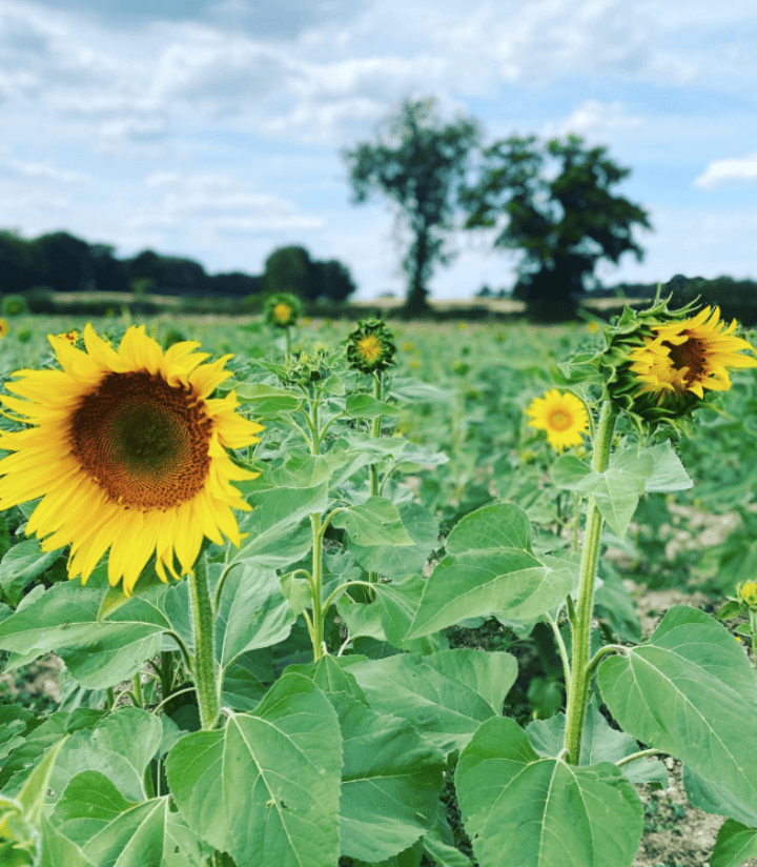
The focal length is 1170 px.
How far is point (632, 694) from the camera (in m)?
0.861
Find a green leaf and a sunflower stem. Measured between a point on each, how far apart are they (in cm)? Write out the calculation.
Green leaf: at (385, 783), depth ≈ 90.6 cm
Sunflower stem: at (587, 593), depth ≈ 93.4 cm
Offset in the image plane ≈ 21.5 cm
Depth offset = 93.4 − 90.6 = 2.8 cm
Distance = √(offset in the image plane² + depth offset²) = √(21.5² + 2.8²) = 21.7 cm
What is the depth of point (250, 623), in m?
0.960
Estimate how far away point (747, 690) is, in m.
0.850
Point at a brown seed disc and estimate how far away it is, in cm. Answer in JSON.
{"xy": [143, 440], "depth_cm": 84.0}
